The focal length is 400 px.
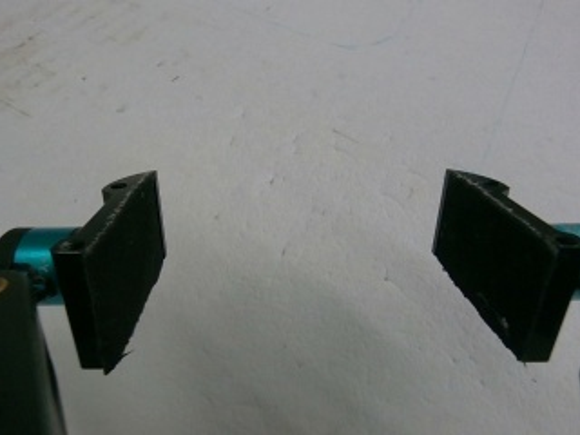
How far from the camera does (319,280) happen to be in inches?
5.43

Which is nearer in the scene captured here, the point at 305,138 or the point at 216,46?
the point at 305,138

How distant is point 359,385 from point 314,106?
126 millimetres

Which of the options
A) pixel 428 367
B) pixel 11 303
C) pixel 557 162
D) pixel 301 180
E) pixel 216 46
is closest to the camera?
pixel 11 303

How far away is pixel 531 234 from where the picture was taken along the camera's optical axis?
0.080m

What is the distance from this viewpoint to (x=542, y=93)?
0.212 metres

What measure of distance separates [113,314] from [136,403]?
0.155 ft

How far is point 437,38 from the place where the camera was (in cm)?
23.5

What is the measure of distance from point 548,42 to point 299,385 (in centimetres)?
24.9

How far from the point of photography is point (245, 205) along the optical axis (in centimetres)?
15.3

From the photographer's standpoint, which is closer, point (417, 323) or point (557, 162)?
point (417, 323)

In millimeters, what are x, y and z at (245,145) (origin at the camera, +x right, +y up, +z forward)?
(-20, 31, 171)

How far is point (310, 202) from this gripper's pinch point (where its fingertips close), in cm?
4.6

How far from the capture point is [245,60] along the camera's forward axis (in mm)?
207

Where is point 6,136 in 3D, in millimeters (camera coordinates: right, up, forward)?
(-122, 35, 161)

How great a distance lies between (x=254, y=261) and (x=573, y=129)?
170 millimetres

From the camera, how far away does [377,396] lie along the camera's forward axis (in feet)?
0.387

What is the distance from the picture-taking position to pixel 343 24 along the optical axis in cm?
23.6

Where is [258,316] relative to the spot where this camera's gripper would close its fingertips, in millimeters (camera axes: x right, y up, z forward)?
(-13, -26, 15)

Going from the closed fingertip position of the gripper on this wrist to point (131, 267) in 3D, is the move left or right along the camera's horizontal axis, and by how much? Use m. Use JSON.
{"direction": "left", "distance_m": 0.038}

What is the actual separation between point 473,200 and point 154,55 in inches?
6.94

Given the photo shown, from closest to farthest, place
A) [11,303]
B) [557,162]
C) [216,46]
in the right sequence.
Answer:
[11,303]
[557,162]
[216,46]

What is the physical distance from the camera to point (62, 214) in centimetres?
14.2

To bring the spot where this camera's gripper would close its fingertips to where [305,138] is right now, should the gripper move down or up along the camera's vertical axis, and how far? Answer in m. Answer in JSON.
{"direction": "up", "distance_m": 0.042}

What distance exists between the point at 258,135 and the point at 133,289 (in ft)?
0.346

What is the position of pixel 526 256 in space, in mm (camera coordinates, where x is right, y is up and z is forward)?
(47, -8, 81)
